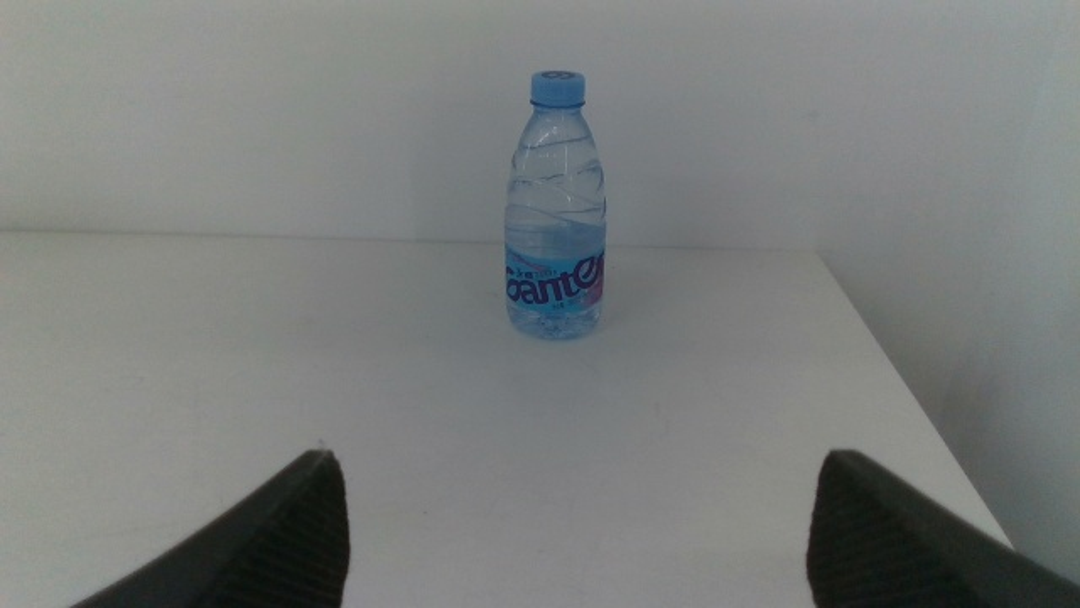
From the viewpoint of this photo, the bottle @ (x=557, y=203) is 47 cm away.
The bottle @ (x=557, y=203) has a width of 6 cm.
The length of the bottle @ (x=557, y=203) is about 17 cm.
